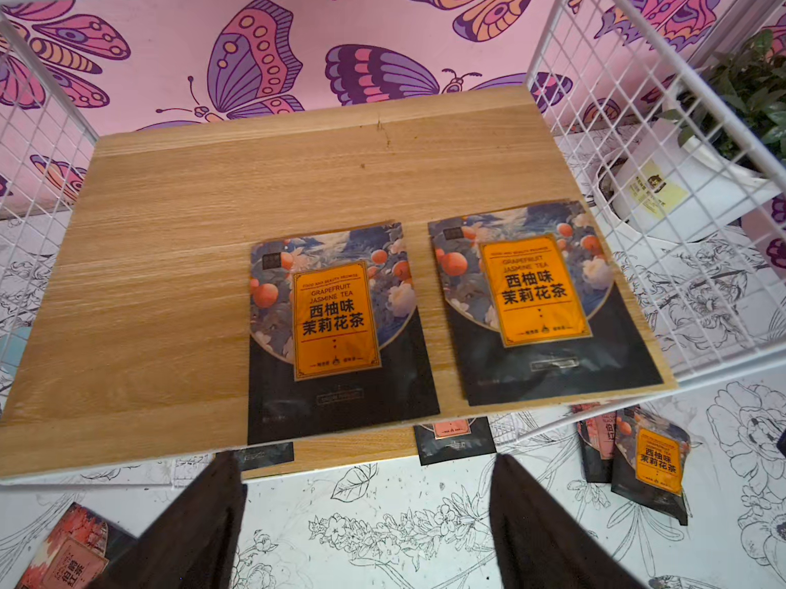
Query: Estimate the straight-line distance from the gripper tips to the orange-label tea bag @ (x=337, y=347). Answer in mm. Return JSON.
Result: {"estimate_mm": 65}
